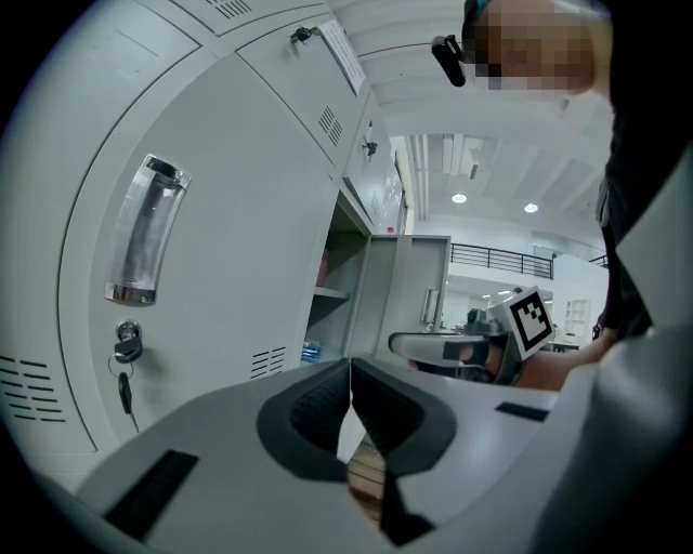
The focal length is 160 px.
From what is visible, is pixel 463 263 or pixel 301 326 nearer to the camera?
pixel 301 326

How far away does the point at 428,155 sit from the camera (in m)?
3.726

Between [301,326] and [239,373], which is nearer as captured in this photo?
[239,373]

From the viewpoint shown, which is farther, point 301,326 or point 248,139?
point 301,326

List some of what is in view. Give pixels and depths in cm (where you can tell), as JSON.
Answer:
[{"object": "key", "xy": [126, 347]}, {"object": "open door", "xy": [418, 292], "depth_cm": 43.8}]

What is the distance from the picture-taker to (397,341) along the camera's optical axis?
0.176 metres

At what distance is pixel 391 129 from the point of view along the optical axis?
3.815 ft

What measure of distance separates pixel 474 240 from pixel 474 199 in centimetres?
150.1

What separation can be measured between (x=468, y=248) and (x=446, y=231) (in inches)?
41.62

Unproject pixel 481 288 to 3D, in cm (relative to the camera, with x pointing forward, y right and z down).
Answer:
(495.9, 485.7, 37.9)

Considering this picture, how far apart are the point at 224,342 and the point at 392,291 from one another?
42.4 cm

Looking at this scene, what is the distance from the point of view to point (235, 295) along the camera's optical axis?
159 millimetres

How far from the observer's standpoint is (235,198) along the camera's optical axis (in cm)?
14.0

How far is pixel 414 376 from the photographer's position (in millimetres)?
78

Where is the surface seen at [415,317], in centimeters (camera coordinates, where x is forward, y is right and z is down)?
(43.0, 18.9, 11.1)

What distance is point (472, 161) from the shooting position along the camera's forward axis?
3.230 meters

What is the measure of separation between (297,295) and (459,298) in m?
6.686

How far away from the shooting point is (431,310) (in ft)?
1.346
